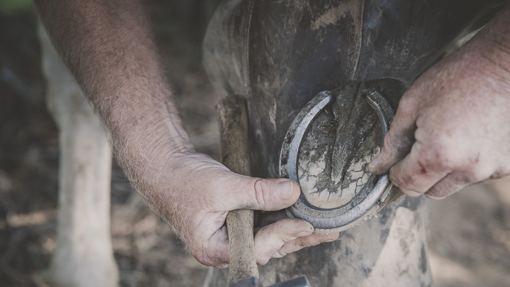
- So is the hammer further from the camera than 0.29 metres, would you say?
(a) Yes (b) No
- a
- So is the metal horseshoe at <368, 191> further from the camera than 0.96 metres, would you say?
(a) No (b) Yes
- a
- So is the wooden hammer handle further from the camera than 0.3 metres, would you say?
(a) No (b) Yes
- b
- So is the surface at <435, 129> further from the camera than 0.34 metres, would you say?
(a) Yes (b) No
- a
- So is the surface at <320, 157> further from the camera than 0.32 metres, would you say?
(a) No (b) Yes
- b
